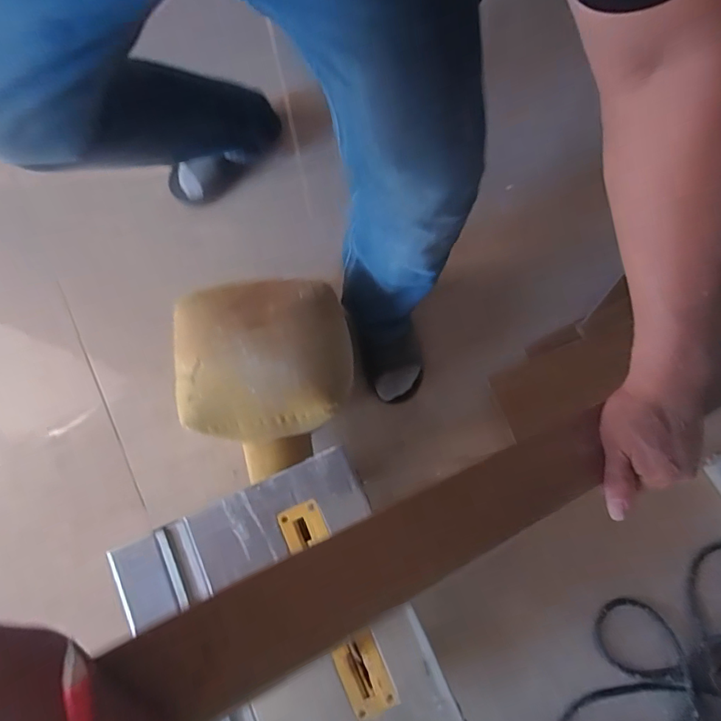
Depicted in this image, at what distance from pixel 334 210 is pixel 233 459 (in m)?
0.503

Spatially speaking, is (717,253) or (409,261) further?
(409,261)

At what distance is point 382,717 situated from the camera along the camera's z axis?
1.668 ft

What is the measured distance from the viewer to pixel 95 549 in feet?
2.651

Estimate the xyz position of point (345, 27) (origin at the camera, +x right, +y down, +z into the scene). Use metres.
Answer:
(-0.012, -0.283, 0.399)

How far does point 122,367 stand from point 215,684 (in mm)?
772

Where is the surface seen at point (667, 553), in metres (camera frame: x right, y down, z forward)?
(0.562, 0.354, 0.816)

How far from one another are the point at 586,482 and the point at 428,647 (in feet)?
0.932

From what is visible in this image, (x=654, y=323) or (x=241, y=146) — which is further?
(x=241, y=146)

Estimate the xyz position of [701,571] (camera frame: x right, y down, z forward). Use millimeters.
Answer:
(622, 386, 809)

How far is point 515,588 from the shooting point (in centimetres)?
85.0

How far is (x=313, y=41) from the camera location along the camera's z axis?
0.416m

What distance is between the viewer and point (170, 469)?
2.799ft

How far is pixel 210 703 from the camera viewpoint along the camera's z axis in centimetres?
25.2

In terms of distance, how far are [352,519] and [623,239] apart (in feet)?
1.330

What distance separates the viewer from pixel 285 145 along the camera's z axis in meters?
0.913

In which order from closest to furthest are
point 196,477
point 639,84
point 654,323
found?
point 639,84, point 654,323, point 196,477

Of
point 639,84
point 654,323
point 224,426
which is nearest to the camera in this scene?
point 639,84

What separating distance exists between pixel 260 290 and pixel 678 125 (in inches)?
19.93

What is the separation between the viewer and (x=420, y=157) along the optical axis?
419mm

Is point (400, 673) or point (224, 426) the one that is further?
point (224, 426)

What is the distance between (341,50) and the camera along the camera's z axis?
0.408 m

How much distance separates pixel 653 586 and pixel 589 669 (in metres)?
0.185
